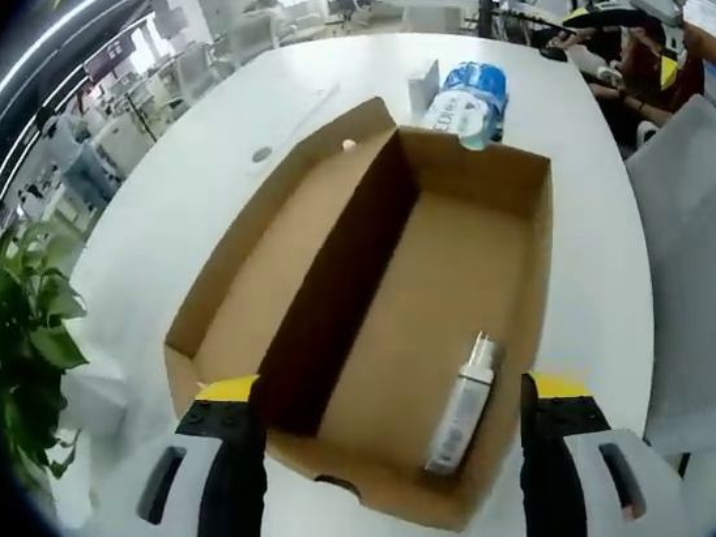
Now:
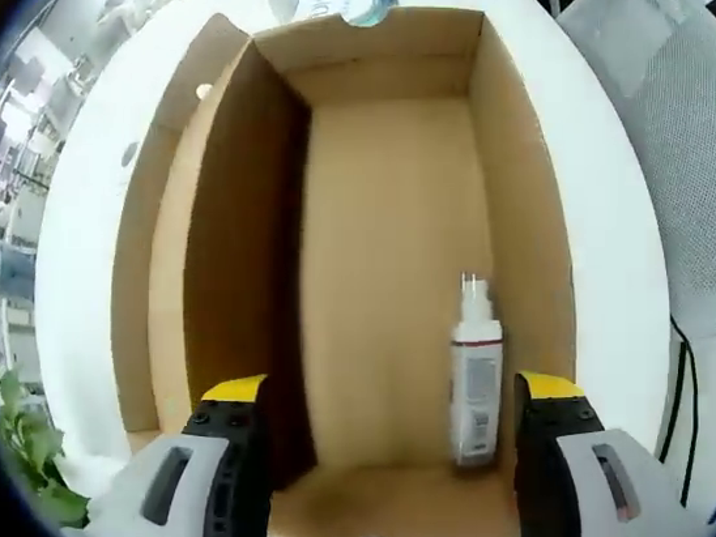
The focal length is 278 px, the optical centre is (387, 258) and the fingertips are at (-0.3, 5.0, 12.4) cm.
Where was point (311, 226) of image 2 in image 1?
[389, 276]
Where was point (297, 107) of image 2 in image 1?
[409, 186]
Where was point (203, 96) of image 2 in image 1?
[346, 148]
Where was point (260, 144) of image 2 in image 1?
[380, 204]
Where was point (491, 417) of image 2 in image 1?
[464, 437]
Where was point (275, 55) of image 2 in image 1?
[407, 146]
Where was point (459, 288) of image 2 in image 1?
[474, 341]
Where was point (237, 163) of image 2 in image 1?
[365, 211]
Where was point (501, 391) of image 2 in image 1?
[478, 425]
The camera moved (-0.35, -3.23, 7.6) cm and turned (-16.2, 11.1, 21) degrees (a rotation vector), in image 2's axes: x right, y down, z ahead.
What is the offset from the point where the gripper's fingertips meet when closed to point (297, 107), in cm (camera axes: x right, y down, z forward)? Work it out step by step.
Match in image 1: (409, 186)
Lens distortion: too large to triangulate
Estimated depth: about 19.2 cm
Right of the camera: about -7.3 cm
Down from the camera: about -12.2 cm
Offset = (right, down, depth) - fingertips = (-7.3, -12.2, 19.2) - (-0.3, 5.0, 12.4) = (-7.0, -17.2, 6.8) cm
Between the fingers? no
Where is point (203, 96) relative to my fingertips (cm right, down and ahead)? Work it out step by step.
Match in image 1: (346, 148)
Lens distortion: too large to triangulate
Estimated depth: about 16.4 cm
Right of the camera: about -15.5 cm
Down from the camera: about -13.6 cm
Offset = (right, down, depth) - fingertips = (-15.5, -13.6, 16.4) - (-0.3, 5.0, 12.4) = (-15.2, -18.6, 4.0) cm
Between the fingers? no
